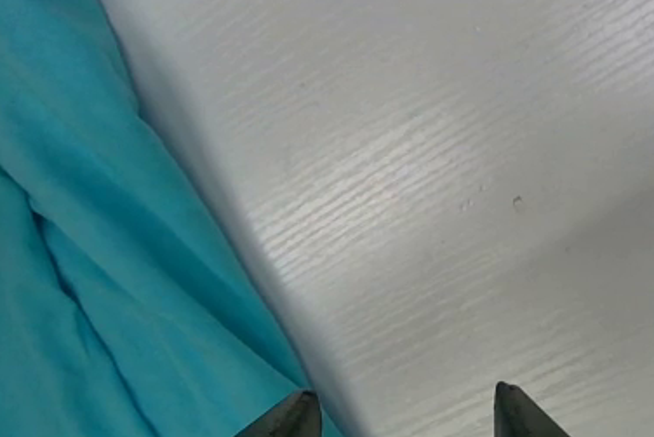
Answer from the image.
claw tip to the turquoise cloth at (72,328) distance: 18 centimeters
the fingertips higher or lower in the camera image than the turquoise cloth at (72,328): lower
